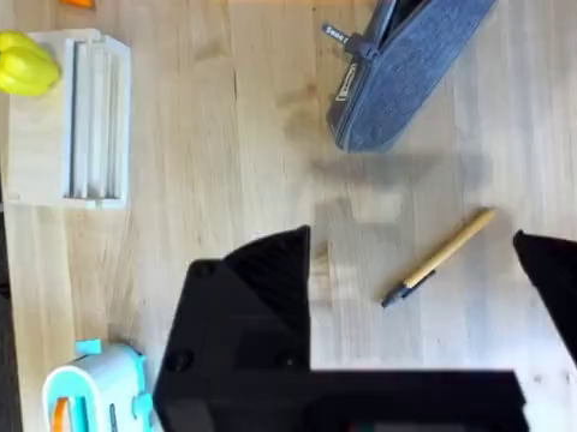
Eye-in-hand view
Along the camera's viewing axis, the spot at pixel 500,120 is 419 mm out.
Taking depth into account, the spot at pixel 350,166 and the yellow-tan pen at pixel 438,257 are 130 mm apart.
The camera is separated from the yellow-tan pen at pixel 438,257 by 431 mm.
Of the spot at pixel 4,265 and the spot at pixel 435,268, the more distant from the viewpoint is the spot at pixel 4,265.
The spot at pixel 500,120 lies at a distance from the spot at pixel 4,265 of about 1750 mm.
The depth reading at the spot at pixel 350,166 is 458 mm.
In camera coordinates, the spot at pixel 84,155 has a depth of 502 mm.
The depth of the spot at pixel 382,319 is 454 mm.
